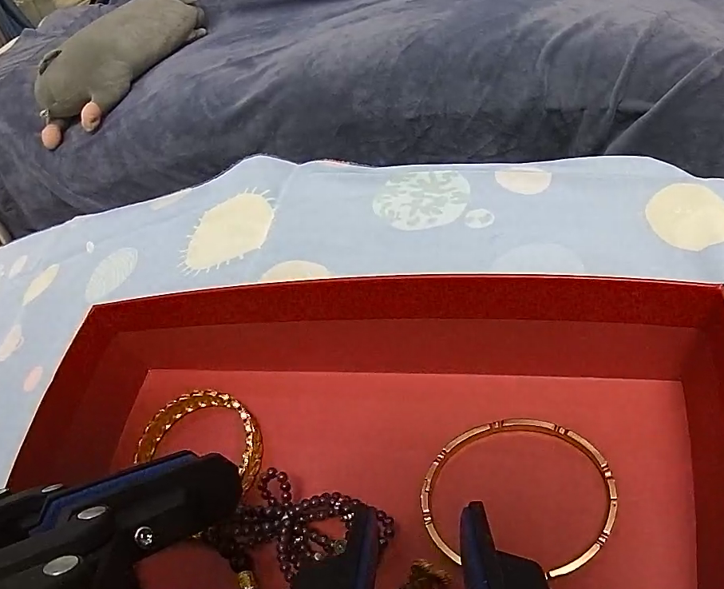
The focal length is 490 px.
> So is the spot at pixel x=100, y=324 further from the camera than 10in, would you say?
No.
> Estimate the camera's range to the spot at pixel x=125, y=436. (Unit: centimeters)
20.4
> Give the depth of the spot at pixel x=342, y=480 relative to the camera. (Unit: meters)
0.160
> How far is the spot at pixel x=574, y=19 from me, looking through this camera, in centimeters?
55.8
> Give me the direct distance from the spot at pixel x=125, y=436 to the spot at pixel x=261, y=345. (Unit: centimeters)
8.3
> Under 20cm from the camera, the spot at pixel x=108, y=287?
No.
